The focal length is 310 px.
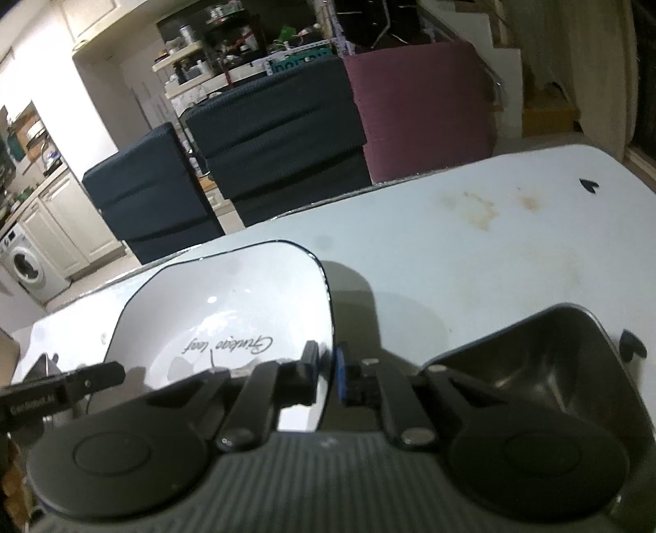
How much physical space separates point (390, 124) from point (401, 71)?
0.943ft

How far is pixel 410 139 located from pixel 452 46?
0.589m

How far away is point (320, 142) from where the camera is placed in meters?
0.683

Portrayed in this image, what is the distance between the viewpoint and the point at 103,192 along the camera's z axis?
0.643m

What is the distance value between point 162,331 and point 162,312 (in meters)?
0.016

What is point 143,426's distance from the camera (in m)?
0.053

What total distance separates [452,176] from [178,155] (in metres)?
0.567

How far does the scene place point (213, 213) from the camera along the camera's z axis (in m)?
0.718

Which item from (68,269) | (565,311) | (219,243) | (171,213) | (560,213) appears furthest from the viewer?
(68,269)

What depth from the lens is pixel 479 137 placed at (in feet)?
4.951

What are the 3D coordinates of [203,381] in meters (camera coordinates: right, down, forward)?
(-0.037, 0.030, 0.080)

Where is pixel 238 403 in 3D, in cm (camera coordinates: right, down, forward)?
(-2.3, 3.1, 6.9)

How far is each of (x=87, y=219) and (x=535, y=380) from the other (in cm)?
255.1

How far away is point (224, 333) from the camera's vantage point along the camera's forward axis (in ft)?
0.687

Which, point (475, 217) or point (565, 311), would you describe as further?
point (475, 217)

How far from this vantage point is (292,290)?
19.7 centimetres

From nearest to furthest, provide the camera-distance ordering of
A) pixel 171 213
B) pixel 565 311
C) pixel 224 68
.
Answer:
pixel 565 311
pixel 171 213
pixel 224 68

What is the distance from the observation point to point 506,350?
133 millimetres

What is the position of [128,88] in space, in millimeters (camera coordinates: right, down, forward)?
(-1424, -1355, 1477)

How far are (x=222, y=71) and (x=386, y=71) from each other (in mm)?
921

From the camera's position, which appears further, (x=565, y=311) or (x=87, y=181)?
(x=87, y=181)

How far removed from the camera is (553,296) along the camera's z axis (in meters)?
0.174

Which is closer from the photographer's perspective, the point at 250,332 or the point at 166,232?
the point at 250,332
